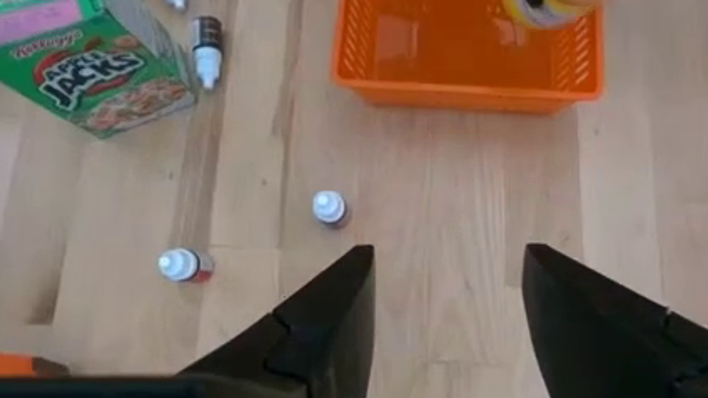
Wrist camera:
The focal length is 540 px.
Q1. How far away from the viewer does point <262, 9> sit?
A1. 383mm

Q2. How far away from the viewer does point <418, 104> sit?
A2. 342mm

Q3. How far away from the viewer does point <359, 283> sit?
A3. 87mm

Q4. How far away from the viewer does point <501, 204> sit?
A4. 336mm

